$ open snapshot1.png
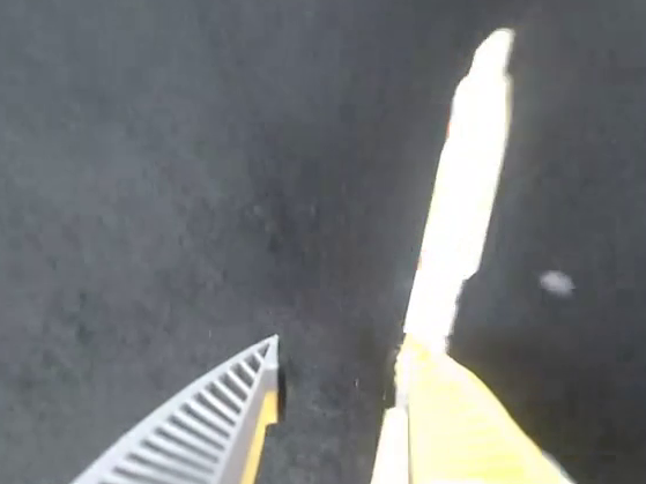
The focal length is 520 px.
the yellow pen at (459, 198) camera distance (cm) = 15.1
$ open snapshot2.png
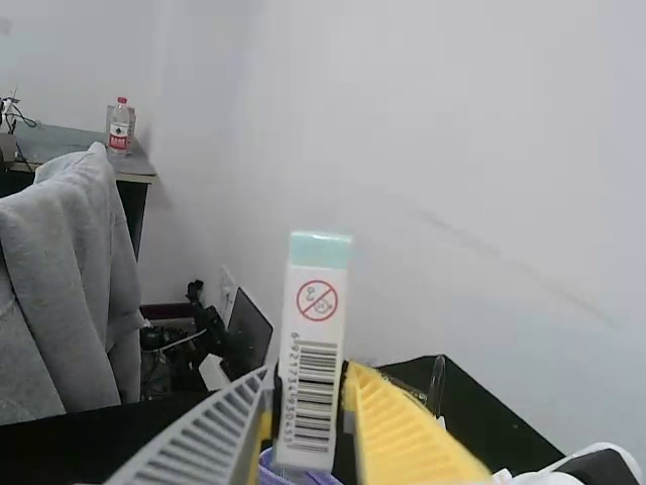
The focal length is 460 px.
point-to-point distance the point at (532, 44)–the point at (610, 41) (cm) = 10.5
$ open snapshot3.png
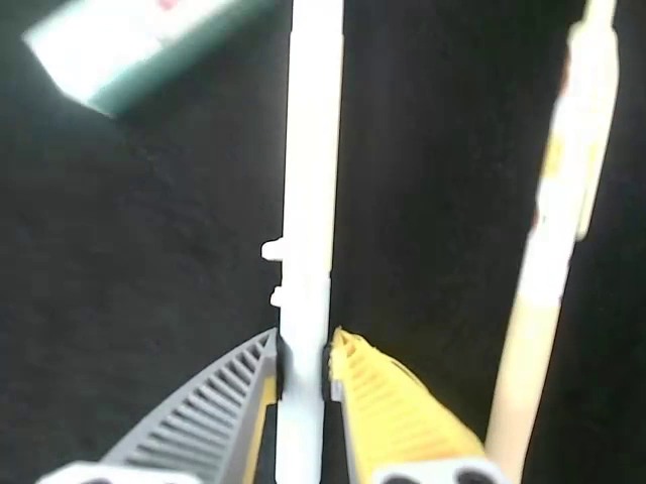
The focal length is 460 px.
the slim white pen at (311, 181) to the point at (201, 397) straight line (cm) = 5.9
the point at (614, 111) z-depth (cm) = 13.3
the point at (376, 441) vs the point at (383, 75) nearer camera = point at (376, 441)
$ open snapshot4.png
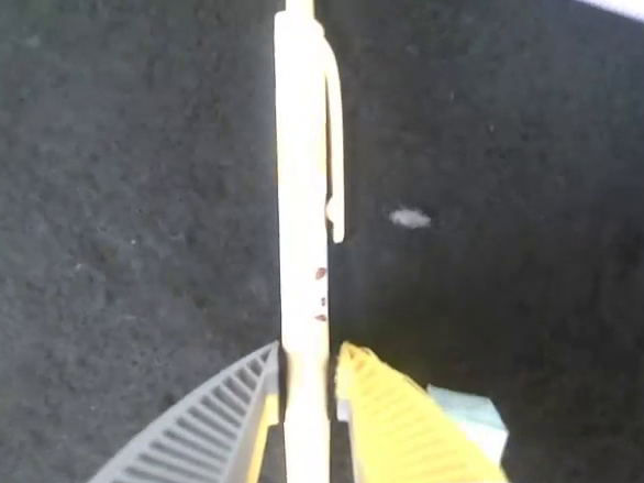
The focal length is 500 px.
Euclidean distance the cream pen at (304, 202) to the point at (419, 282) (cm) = 3.5
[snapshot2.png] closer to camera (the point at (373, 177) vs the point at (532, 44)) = point at (532, 44)
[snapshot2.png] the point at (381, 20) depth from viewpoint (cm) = 89.6
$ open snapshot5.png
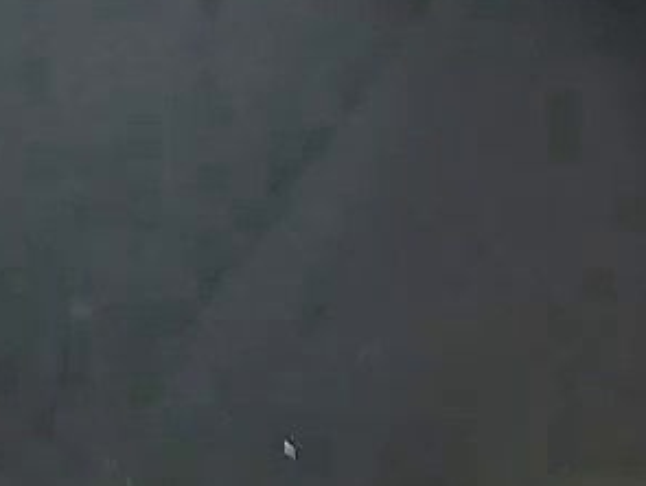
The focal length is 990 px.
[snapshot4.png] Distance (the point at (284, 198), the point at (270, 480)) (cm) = 7.4
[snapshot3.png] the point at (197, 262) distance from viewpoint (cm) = 13.8
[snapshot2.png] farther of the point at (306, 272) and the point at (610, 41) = point at (610, 41)
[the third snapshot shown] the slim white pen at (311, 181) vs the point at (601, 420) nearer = slim white pen at (311, 181)
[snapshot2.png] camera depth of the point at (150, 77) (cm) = 162.6
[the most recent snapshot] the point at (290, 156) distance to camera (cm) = 26.5
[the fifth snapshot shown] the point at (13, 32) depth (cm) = 24.6
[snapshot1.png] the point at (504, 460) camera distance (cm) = 8.4
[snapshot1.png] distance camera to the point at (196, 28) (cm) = 14.8
